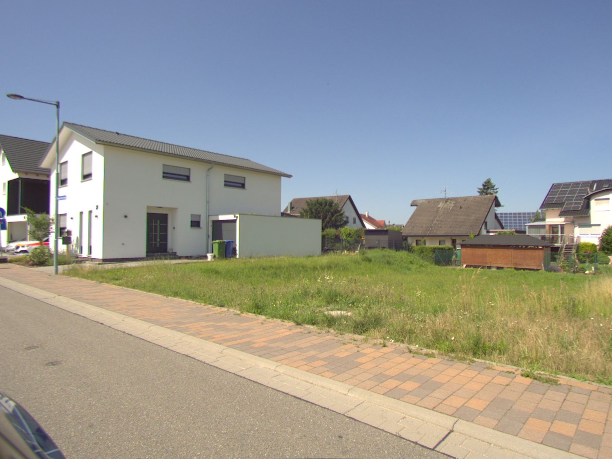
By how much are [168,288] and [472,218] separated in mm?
51041

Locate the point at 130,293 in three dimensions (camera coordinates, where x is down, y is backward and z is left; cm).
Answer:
(164, -1020, 458)

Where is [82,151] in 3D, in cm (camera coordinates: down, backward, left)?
(-414, -2131, 1213)

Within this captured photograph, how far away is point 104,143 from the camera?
18702 millimetres

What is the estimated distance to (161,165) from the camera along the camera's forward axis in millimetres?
21271

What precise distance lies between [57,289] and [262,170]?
55.6ft

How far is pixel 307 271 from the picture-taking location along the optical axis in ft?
70.5

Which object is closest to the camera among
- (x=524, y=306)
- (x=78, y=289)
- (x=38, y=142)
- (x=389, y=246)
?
(x=78, y=289)

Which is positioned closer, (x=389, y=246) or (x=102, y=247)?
(x=102, y=247)

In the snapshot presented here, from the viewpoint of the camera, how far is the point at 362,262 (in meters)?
26.5

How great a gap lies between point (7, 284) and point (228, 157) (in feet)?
61.2

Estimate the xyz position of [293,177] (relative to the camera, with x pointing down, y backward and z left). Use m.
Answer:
(-3.62, -27.56, 0.89)

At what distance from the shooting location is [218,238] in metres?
22.7

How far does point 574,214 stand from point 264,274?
41348 mm

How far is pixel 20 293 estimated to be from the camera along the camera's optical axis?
1057 centimetres

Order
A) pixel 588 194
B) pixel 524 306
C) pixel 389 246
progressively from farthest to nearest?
pixel 588 194 > pixel 389 246 > pixel 524 306

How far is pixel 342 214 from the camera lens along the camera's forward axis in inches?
2308

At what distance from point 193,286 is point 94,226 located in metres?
11.0

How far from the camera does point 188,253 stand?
2237 centimetres

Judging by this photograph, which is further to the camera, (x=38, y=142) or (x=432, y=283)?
(x=38, y=142)

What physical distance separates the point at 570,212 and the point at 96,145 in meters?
48.6

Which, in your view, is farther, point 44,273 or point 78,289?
point 44,273

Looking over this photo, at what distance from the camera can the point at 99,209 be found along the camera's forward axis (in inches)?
761
